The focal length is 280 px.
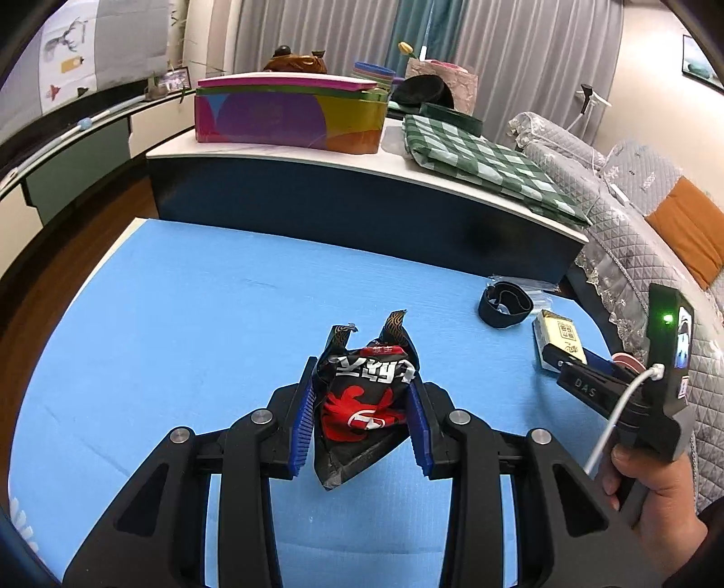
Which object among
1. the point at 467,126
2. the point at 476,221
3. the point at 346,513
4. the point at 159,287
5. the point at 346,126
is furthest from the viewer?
the point at 467,126

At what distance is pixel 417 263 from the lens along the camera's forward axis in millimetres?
324

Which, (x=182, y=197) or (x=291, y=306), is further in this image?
(x=182, y=197)

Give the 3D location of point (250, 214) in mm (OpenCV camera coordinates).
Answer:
(-132, -96, 302)

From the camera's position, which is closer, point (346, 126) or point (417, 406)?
point (417, 406)

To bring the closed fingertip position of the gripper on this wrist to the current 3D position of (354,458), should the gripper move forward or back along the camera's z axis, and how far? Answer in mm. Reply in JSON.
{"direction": "back", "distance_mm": 34}

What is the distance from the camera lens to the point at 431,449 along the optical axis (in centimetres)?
6.7

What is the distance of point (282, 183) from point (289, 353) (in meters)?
0.178

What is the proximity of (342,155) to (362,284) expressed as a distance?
0.142 metres

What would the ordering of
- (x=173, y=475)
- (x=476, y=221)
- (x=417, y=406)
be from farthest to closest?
1. (x=476, y=221)
2. (x=417, y=406)
3. (x=173, y=475)

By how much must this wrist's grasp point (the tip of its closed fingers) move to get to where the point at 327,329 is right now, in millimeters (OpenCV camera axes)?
(-30, -5, 110)

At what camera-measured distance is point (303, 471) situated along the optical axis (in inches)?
6.11

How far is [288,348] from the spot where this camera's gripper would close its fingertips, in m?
0.107

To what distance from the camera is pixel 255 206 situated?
0.295 meters

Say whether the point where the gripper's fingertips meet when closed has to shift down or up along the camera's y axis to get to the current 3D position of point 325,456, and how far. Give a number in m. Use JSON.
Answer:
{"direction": "down", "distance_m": 0.031}

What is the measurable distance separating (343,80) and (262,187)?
14.5 centimetres

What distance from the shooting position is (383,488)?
0.155m

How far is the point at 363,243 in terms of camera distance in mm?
317

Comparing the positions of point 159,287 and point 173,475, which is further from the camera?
point 159,287

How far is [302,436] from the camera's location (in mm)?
77

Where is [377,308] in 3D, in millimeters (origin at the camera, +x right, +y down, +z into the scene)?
(15, 12, 266)

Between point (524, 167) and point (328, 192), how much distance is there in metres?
0.340

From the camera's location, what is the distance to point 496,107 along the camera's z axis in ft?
5.002

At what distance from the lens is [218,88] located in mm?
222

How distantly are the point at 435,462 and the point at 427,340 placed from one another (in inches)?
7.51

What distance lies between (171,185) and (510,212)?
16.19 inches

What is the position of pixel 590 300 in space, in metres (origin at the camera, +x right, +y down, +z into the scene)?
(0.794, 0.019, 0.729)
